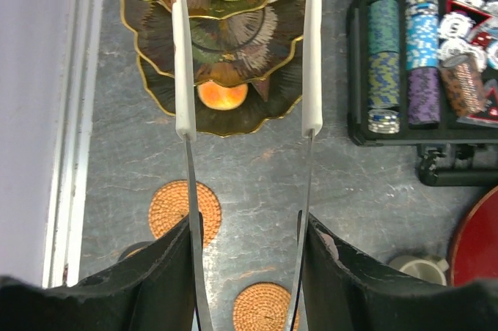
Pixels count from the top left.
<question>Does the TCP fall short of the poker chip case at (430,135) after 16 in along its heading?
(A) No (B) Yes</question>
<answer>A</answer>
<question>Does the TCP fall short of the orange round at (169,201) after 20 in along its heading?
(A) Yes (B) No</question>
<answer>B</answer>
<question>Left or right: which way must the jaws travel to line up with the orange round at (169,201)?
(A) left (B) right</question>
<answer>A</answer>
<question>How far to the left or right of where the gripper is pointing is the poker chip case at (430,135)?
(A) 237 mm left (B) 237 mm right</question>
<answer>B</answer>
